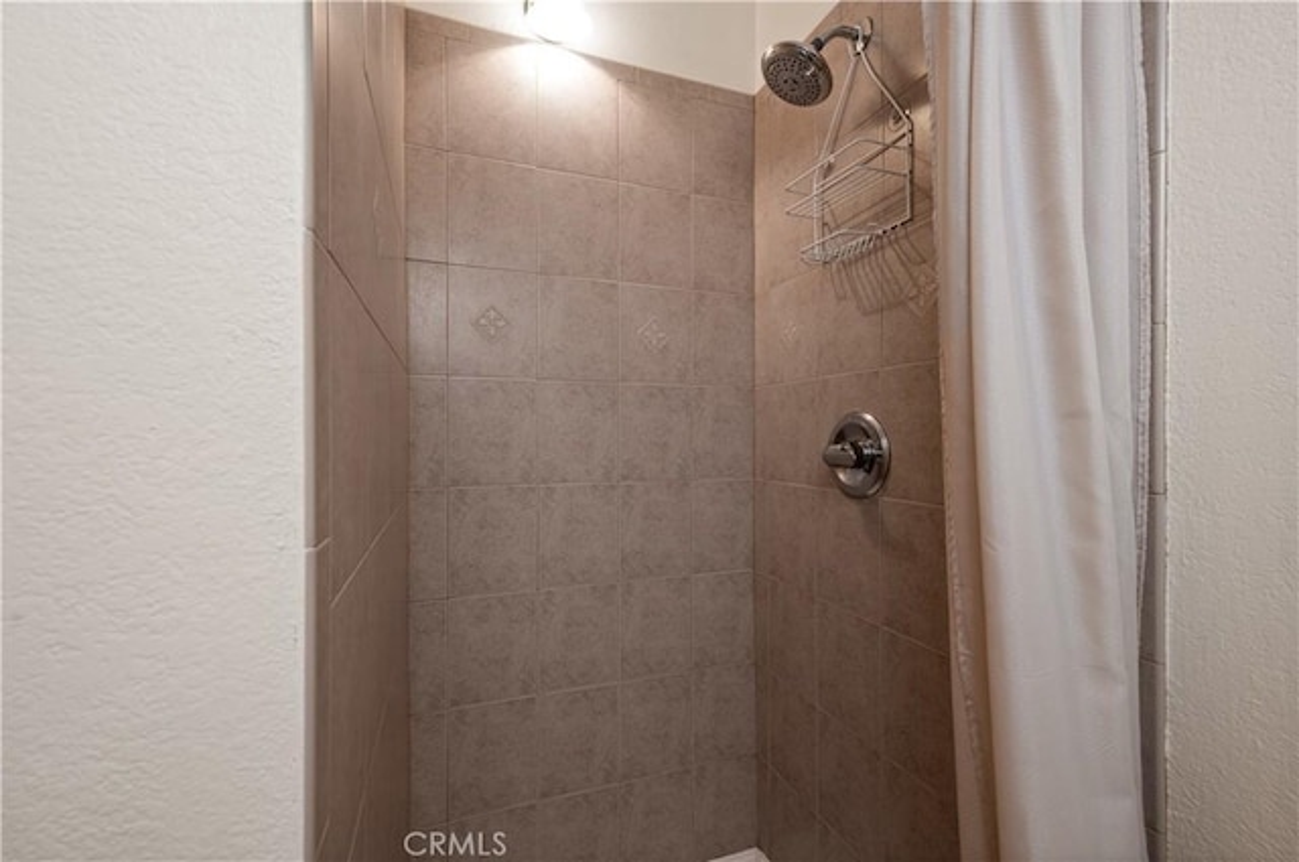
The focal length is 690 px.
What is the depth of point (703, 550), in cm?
164.5
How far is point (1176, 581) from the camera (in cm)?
86.6
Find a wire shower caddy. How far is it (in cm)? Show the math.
Pixel: (857, 177)
Edges: (837, 262), (869, 19)
Size in the image = √((869 - 837)² + (262 - 19)²) = 245 px
True size ≈ 47.7 cm
Depth = focal length · true size / size in the image = 690 · 47.7 / 245 = 134.3 cm
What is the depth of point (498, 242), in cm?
146.1
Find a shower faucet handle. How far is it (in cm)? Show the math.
Pixel: (857, 455)
Edges: (855, 412), (861, 495)
Size in the image = √((861 - 855)² + (495 - 412)²) = 83 px
True size ≈ 15.9 cm
Depth = focal length · true size / size in the image = 690 · 15.9 / 83 = 132.2 cm
